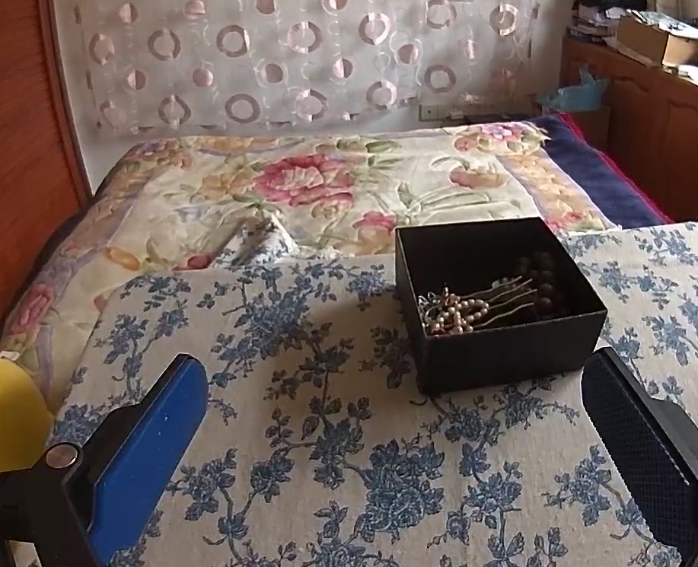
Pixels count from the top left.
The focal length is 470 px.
Weighing the spot at pixel 580,176 against the spot at pixel 616,412 for camera distance, the nearer is the spot at pixel 616,412.
Straight-line distance, the spot at pixel 145,512 to the spot at pixel 472,148: 1385 millimeters.
Relative to the camera, the spot at pixel 145,512 sits at a depth of 81 millimeters.
The depth of the spot at pixel 92,197 is 1222 millimeters.
The spot at pixel 472,148 lies at roughly 1326 millimeters from the camera.
The spot at pixel 159,27 appears at a camera distance of 1741 millimeters.
The camera is separated from the spot at pixel 246,235 by 969 millimeters.
